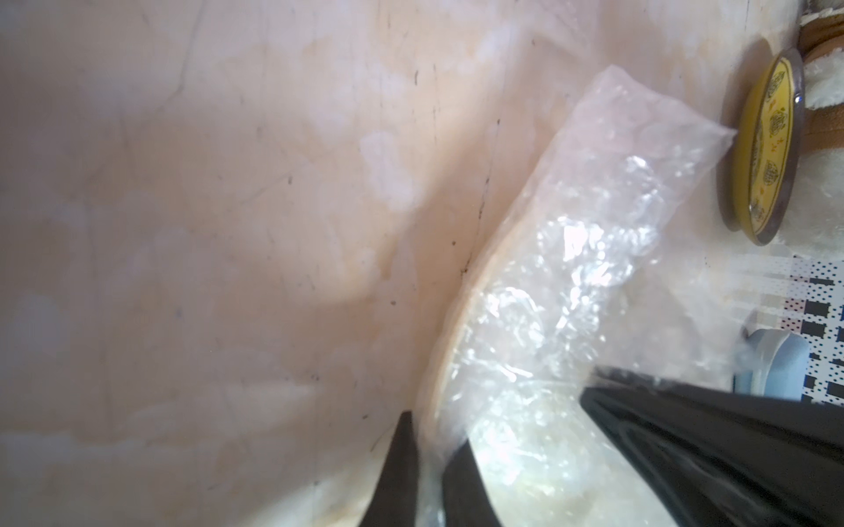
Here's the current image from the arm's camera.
Euclidean distance to the yellow plate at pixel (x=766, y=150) from fingertips:
363 millimeters
